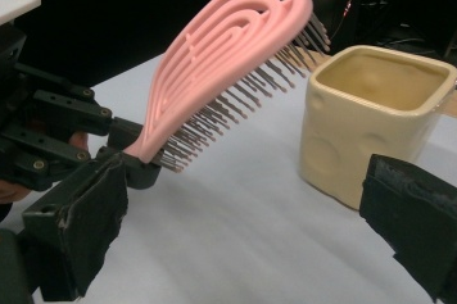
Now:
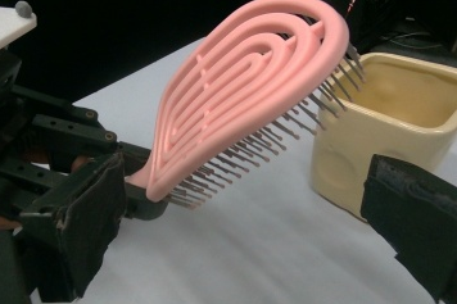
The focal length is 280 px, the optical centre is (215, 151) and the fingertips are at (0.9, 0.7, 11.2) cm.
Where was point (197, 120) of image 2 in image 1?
[184, 86]
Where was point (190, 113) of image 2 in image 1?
[179, 83]
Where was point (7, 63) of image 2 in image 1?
[12, 37]
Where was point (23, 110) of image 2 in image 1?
[25, 85]
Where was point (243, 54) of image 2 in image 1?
[225, 28]
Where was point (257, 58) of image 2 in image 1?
[237, 30]
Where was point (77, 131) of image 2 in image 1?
[75, 106]
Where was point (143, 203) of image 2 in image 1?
[136, 171]
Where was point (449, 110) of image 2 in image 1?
[426, 97]
